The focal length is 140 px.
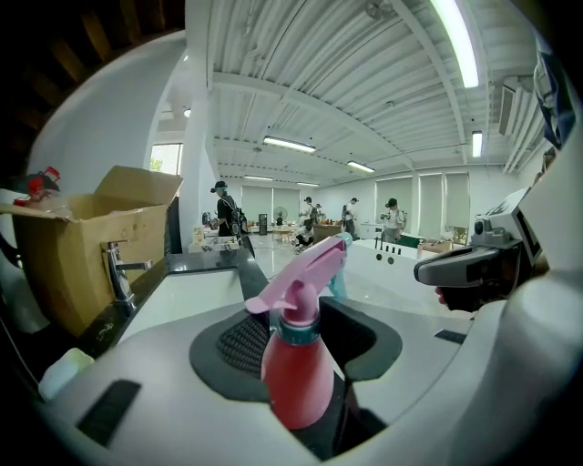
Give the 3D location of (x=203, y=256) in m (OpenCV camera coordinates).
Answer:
(-0.467, 0.125, 0.649)

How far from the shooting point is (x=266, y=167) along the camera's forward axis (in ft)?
13.172

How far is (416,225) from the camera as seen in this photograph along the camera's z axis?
3.435 metres

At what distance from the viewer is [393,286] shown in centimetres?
161.7

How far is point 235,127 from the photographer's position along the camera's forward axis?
2.243m

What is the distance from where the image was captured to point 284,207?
4.216 meters

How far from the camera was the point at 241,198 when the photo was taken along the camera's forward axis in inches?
163.40

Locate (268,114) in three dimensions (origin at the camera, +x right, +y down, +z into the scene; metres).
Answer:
(-0.411, -2.048, 1.922)

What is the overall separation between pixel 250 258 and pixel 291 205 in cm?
370.2

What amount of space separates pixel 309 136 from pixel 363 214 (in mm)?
3003

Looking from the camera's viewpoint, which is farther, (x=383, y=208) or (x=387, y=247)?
(x=383, y=208)

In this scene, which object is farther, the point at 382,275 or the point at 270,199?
the point at 270,199

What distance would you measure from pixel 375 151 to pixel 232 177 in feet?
13.905

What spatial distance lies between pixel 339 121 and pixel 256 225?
3521mm

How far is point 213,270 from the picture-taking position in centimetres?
50.8

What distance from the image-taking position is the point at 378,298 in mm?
1596

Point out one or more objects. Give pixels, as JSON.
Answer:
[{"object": "spray bottle", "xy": [294, 383]}]

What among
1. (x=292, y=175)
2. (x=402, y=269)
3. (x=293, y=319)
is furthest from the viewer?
(x=292, y=175)
